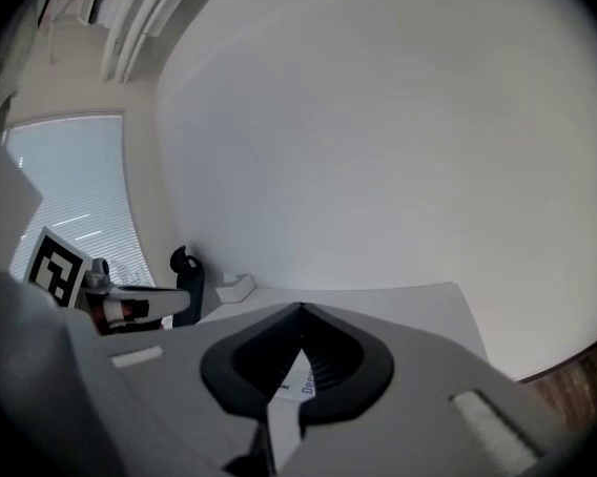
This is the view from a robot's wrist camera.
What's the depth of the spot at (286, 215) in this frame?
~486 millimeters
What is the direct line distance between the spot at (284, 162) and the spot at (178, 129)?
~831 millimeters
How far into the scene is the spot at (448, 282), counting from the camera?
~301 millimeters
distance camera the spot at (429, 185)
~269 millimeters
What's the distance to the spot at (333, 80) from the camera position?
~280 millimeters
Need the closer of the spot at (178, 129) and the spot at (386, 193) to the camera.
the spot at (386, 193)
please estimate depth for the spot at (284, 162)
~427 millimeters
